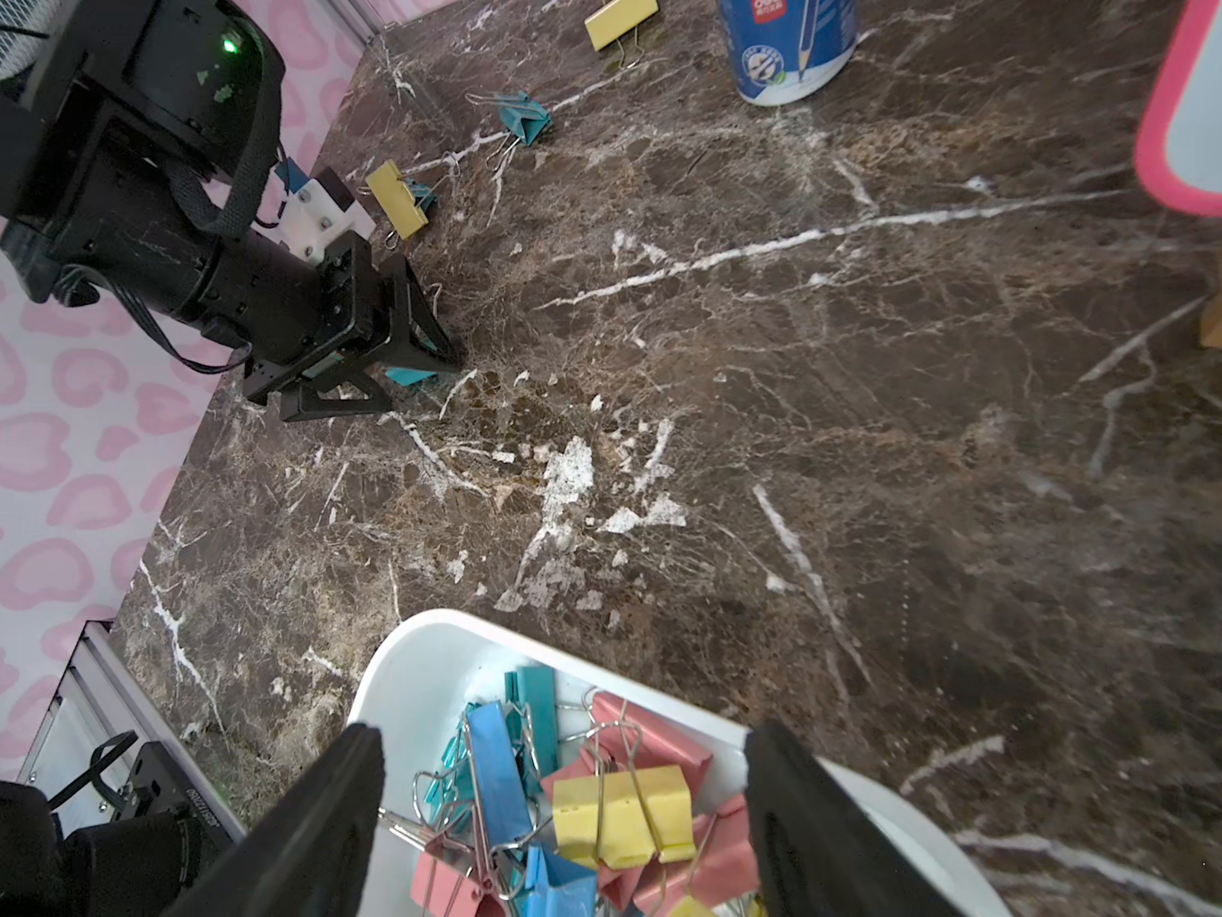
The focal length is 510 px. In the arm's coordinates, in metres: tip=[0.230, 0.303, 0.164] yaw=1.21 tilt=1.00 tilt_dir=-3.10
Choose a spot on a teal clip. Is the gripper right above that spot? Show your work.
Teal clip: at (525, 113)
Spot straight below the gripper: (696, 735)
Offset right in the picture ≈ -0.102 m
Offset up in the picture ≈ 0.399 m
Picture right, in the arm's axes = (cos(yaw), sin(yaw)) = (cos(1.21), sin(1.21)) = (0.353, 0.936)
Picture up, in the arm's axes = (-sin(yaw), cos(yaw)) = (-0.936, 0.353)
Move = offset right × picture right + offset up × picture up = -0.102 × (0.353, 0.936) + 0.399 × (-0.936, 0.353) = (-0.409, 0.045) m
Target = tip + move = (0.230, 0.303) + (-0.409, 0.045) = (-0.179, 0.348) m
Distance to move = √((-0.409)² + 0.045²) = 0.411 m
Lined up (within 0.02 m)? 0.411 ≥ 0.02, so no
